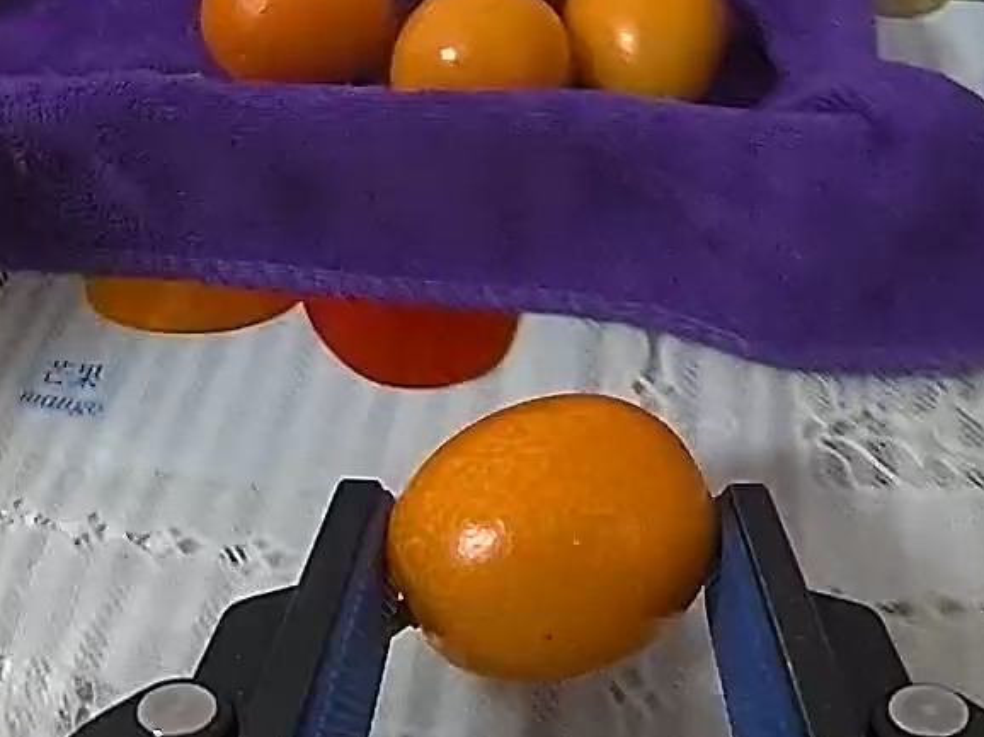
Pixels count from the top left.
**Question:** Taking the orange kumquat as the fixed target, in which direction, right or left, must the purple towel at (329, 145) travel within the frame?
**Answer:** Right.

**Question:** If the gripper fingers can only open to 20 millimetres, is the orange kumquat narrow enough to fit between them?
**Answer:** No.

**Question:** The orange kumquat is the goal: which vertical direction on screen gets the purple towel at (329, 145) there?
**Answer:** Down.

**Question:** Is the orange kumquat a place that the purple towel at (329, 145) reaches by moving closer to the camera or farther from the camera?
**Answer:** Closer.

